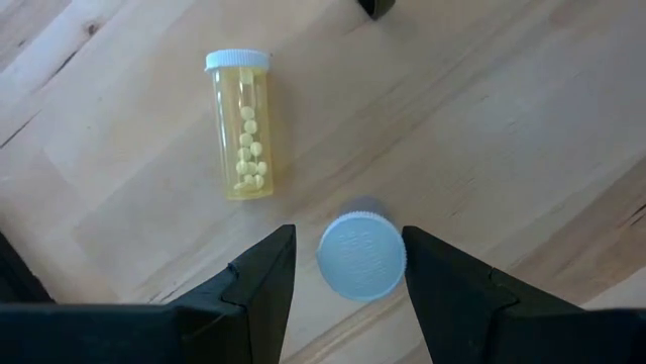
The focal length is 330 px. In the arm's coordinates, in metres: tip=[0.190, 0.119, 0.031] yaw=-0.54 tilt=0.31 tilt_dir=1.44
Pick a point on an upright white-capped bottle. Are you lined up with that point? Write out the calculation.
Upright white-capped bottle: pixel (363, 256)
Spot straight below the gripper: (355, 241)
Offset right in the picture ≈ 0.002 m
Offset up in the picture ≈ -0.002 m
Picture right, in the arm's axes = (cos(yaw), sin(yaw)) = (cos(-0.54), sin(-0.54)) = (0.858, -0.514)
Picture up, in the arm's axes = (-sin(yaw), cos(yaw)) = (0.514, 0.858)
Move = offset right × picture right + offset up × picture up = 0.002 × (0.858, -0.514) + (-0.002) × (0.514, 0.858) = (0.001, -0.003) m
Target = tip + move = (0.190, 0.119) + (0.001, -0.003) = (0.191, 0.116) m
Length of the move = √(0.001² + (-0.003)²) = 0.003 m
Lined up (within 0.02 m)? 0.003 < 0.02, so yes
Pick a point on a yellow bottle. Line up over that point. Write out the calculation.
Yellow bottle: pixel (243, 126)
Spot straight below the gripper: (355, 241)
Offset right in the picture ≈ -0.055 m
Offset up in the picture ≈ 0.044 m
Picture right, in the arm's axes = (cos(yaw), sin(yaw)) = (cos(-0.54), sin(-0.54)) = (0.858, -0.514)
Picture up, in the arm's axes = (-sin(yaw), cos(yaw)) = (0.514, 0.858)
Move = offset right × picture right + offset up × picture up = -0.055 × (0.858, -0.514) + 0.044 × (0.514, 0.858) = (-0.025, 0.066) m
Target = tip + move = (0.190, 0.119) + (-0.025, 0.066) = (0.165, 0.185) m
Length of the move = √((-0.025)² + 0.066²) = 0.071 m
Lined up to begin with (within 0.02 m)? 0.071 ≥ 0.02, so no
